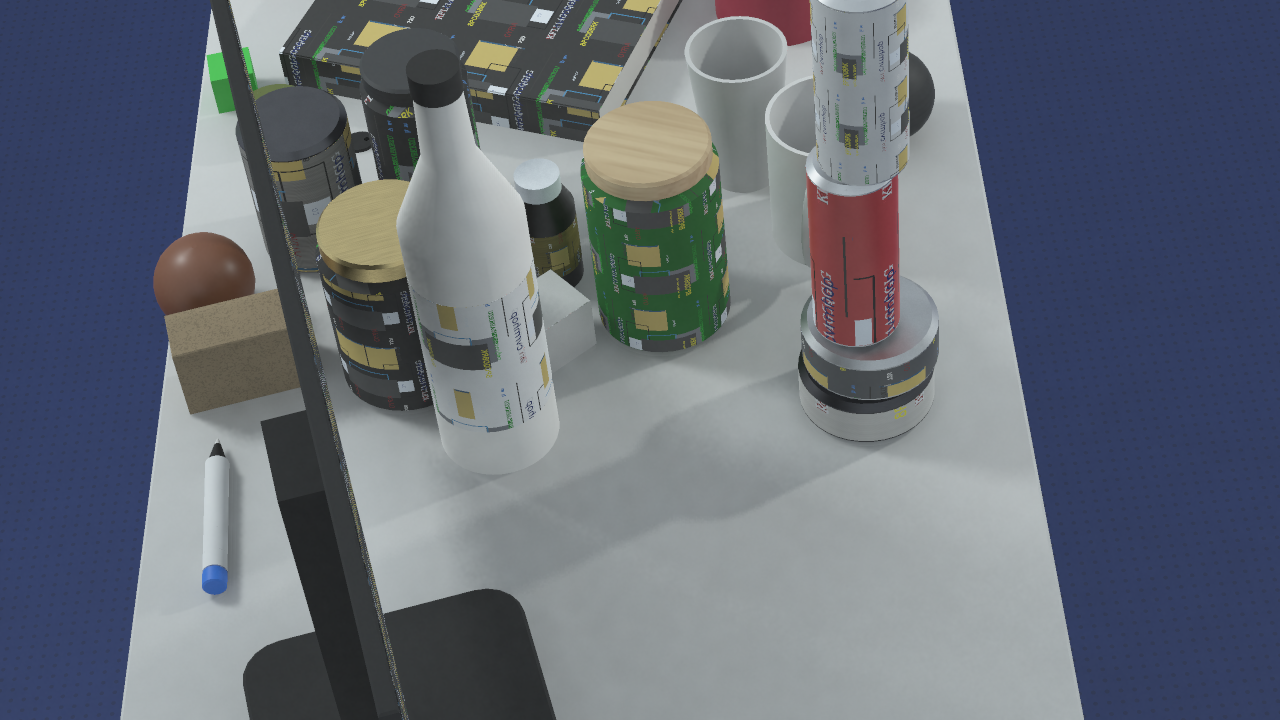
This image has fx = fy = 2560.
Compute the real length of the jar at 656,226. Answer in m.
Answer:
Measured end to end, the jar at 656,226 is approximately 0.16 m.
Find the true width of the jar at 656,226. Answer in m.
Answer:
To grasp the jar at 656,226, the gripper must open about 0.08 m.
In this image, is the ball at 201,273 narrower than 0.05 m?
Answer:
No.
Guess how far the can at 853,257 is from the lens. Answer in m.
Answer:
The can at 853,257 appears at a camera distance of 1.49 m.
